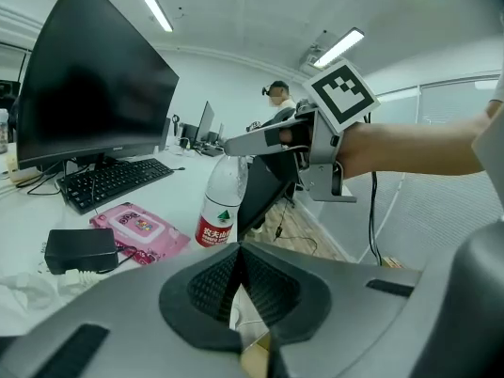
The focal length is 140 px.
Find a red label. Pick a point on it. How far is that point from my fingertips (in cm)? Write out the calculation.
Where the fingertips would meet: pixel (247, 240), depth ~ 11.0 cm
Red label: pixel (210, 235), depth ~ 22.6 cm
Ahead = object depth - fingertip depth = 22.6 - 11.0 = 11.6 cm
Right of the fingertips ~ -5.4 cm
Down from the fingertips ~ 4.7 cm
Total distance = sqrt(ahead**2 + right**2 + down**2) = sqrt(11.6**2 + (-5.4)**2 + 4.7**2) = 13.6 cm
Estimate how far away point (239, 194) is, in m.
0.217
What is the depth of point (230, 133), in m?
3.291
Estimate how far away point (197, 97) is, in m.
3.036
